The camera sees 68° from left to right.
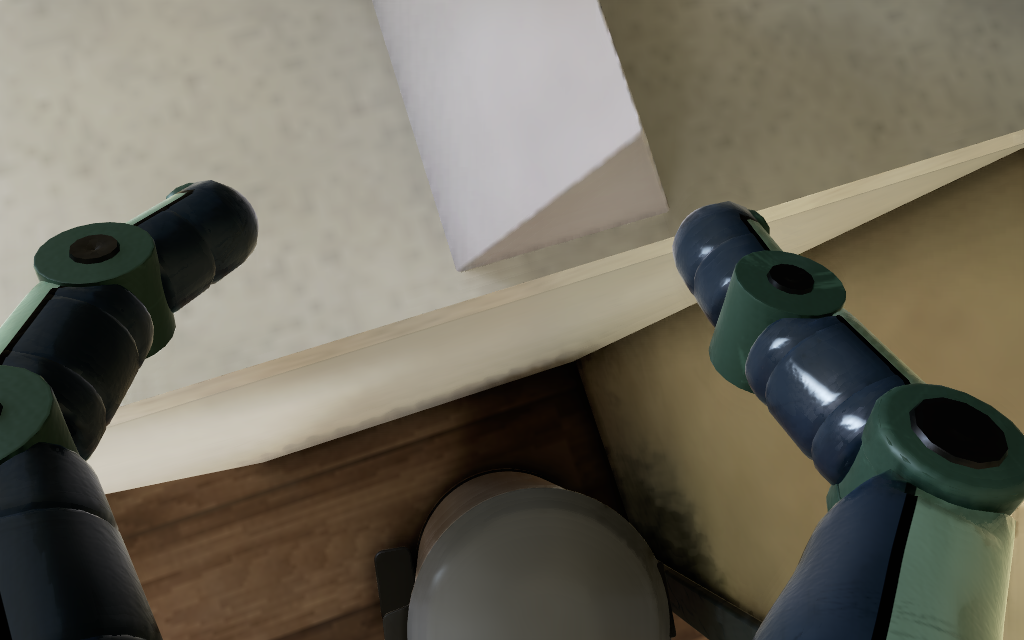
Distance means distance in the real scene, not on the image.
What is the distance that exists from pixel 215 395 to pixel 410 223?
7.8cm

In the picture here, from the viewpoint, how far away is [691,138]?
8.12 inches

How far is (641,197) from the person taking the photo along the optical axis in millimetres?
173

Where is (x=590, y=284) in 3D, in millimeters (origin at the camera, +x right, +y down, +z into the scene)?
(26, -12, 246)

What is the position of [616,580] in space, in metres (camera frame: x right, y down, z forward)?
(0.096, 0.240, 0.697)

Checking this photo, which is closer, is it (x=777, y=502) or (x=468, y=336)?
(x=468, y=336)

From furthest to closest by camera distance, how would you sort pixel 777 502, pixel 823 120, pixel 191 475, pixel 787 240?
pixel 191 475, pixel 777 502, pixel 787 240, pixel 823 120

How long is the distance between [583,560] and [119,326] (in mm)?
671

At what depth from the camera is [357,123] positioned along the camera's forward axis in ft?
0.65

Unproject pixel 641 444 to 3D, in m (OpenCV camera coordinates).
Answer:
(0.152, 0.146, 0.891)

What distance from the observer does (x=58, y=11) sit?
0.633ft

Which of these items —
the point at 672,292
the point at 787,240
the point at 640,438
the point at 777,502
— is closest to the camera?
the point at 787,240

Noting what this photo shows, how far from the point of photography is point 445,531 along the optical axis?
2.332ft

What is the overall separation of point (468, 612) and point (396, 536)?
0.39m

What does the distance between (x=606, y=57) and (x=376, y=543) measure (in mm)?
1002

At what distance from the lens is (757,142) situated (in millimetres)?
208

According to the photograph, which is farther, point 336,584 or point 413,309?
point 336,584

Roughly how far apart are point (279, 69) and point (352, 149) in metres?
0.03

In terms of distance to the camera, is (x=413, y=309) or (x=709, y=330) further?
(x=709, y=330)

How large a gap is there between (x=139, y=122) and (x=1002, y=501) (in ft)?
0.65

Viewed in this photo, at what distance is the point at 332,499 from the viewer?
104.7cm

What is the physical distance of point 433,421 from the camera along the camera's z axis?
42.35 inches

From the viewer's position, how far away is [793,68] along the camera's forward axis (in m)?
0.21
